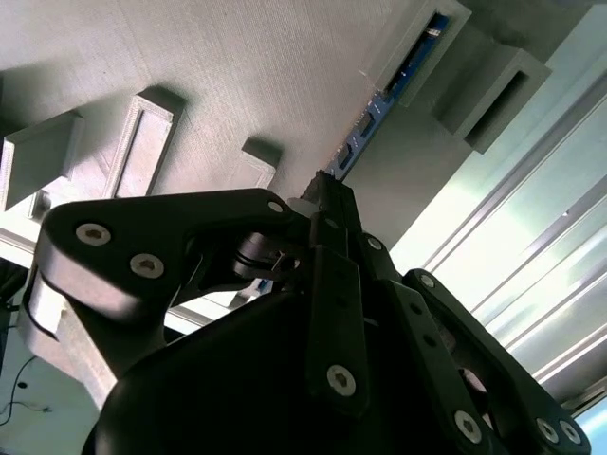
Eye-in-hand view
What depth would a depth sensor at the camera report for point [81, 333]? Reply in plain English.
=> From the viewpoint of this photo, point [81, 333] is 2.7 inches away.
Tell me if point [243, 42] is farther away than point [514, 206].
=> nope
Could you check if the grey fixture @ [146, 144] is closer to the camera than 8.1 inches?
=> yep
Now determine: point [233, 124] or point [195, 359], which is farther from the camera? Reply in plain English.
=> From the camera's viewpoint, the farther of point [233, 124] and point [195, 359] is point [233, 124].
